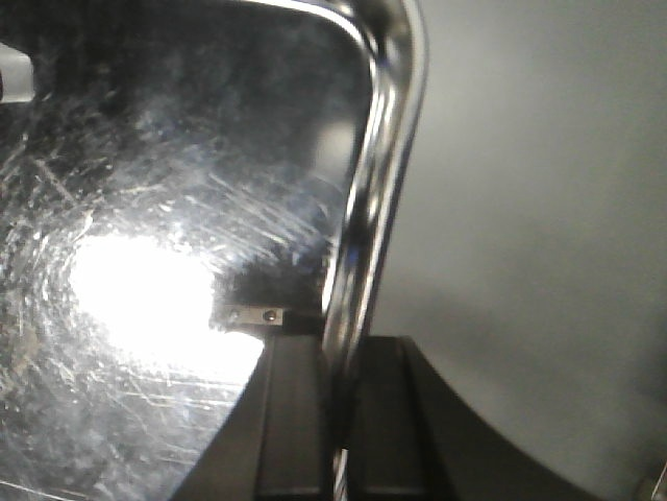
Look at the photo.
| real distance the point at x=101, y=482 to the point at x=124, y=426 | 2.1 centimetres |
| depth to the point at x=124, y=426 | 16.9 centimetres |
| the point at x=192, y=187 distance from viewpoint | 15.6 centimetres |
| Euclidean distance the point at x=100, y=373 to the point at x=192, y=187 | 6.7 centimetres |
| the point at x=374, y=130 range from camera | 15.1 centimetres |
